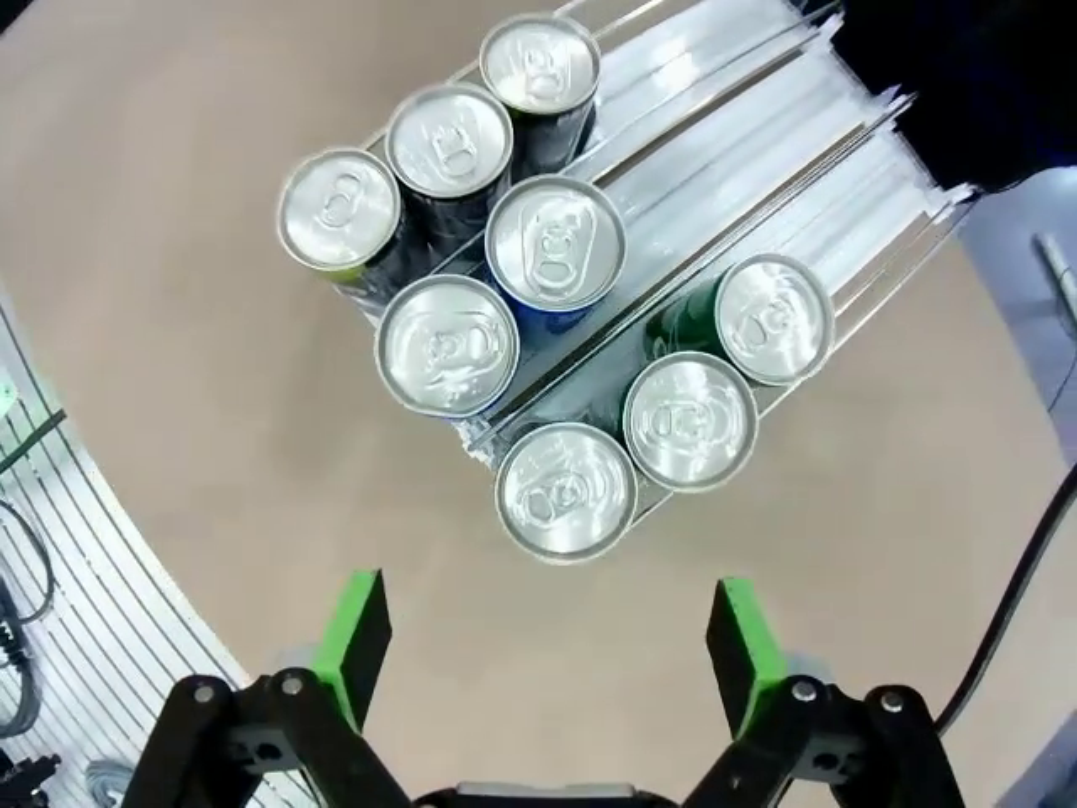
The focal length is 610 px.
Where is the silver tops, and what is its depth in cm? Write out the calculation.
Location: (564, 489)
Edge pixels: (495, 492), (636, 492)
Apparent span = 636 - 495 = 141 px
Physical span ≈ 5.1 cm
Distance = focal length × physical span / apparent span = 610 × 5.1 / 141 = 22.1 cm
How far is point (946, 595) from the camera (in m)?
0.372
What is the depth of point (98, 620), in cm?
47.8
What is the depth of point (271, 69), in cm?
34.1
